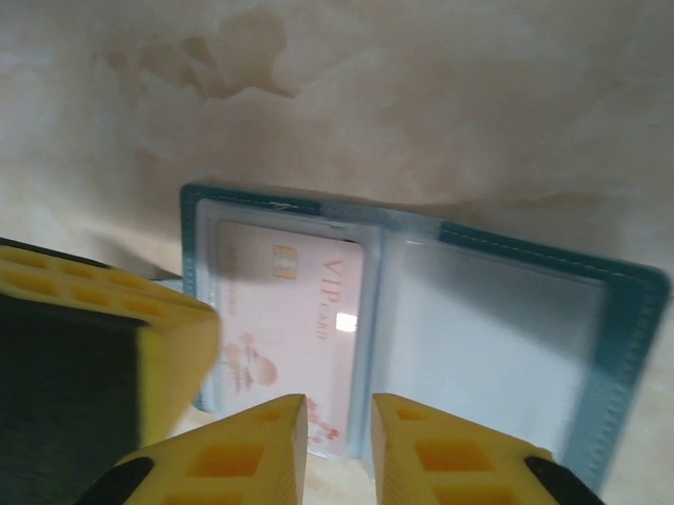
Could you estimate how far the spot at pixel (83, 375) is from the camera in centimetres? 8.3 centimetres
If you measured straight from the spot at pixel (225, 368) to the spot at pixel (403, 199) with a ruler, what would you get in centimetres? 9.9 centimetres
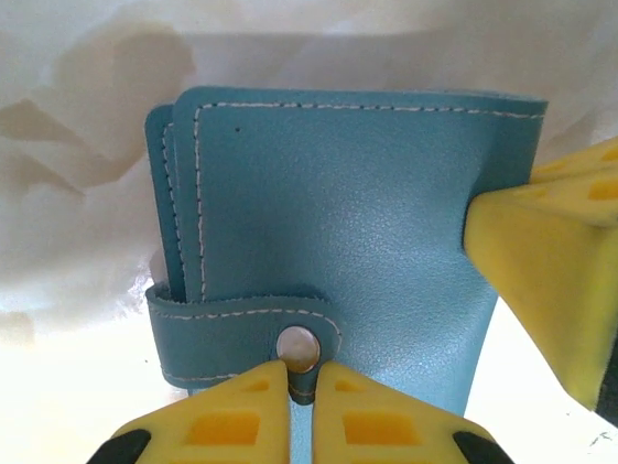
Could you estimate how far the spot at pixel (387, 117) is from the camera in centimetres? 8.2 centimetres
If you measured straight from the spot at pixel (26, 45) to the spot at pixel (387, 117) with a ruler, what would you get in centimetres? 6.7 centimetres
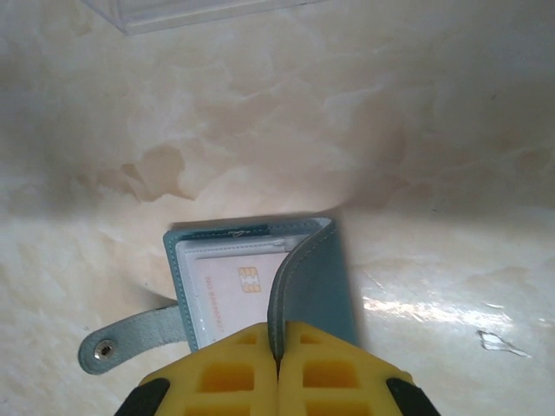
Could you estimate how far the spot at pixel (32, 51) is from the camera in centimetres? 17.9 centimetres
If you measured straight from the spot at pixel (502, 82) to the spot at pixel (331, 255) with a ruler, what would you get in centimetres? 8.2 centimetres
